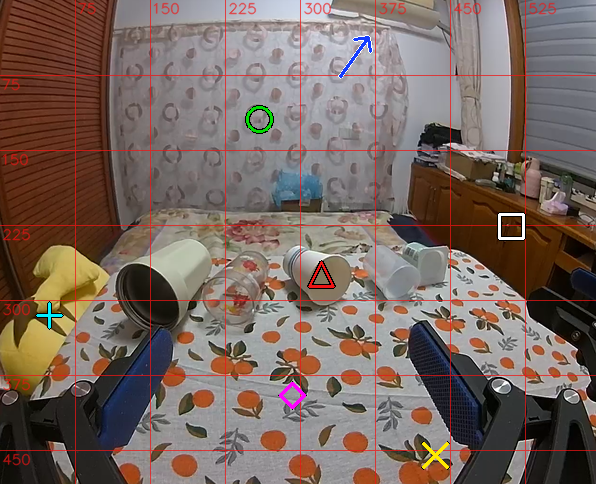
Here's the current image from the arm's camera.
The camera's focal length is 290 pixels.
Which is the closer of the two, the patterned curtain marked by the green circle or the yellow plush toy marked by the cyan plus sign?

yellow plush toy

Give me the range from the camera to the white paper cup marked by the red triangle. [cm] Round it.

37

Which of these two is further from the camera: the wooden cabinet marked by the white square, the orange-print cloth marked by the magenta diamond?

wooden cabinet

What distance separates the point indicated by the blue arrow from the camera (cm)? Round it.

187

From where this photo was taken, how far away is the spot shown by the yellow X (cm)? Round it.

18

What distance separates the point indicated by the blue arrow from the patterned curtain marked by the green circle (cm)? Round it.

113

